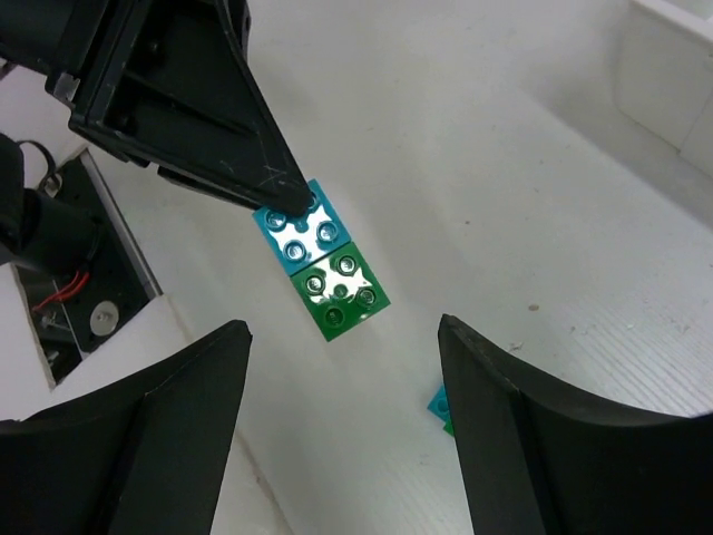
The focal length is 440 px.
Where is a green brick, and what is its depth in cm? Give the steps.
Location: (340, 290)
Endpoints: (308, 310), (372, 272)
Span in the image = √((372 - 308)² + (310 - 272)²) = 74 px
Physical span ≈ 3.1 cm
Depth = focal length × physical span / span in the image = 440 × 3.1 / 74 = 18.4 cm
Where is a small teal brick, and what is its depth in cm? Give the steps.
Location: (301, 240)
Endpoints: (271, 245), (333, 208)
Span in the image = √((333 - 271)² + (245 - 208)²) = 72 px
Physical span ≈ 3.0 cm
Depth = focal length × physical span / span in the image = 440 × 3.0 / 72 = 18.3 cm
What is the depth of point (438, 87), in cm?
33.4
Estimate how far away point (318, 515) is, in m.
0.275
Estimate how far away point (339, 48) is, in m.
0.377
